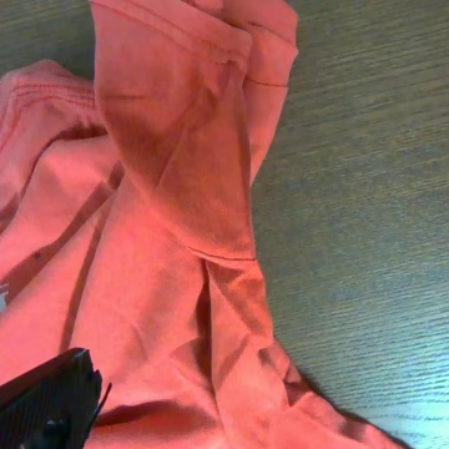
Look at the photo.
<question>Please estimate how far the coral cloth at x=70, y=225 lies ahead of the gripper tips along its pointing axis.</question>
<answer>12.4 cm</answer>
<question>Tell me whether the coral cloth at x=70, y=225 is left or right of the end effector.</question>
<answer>left</answer>
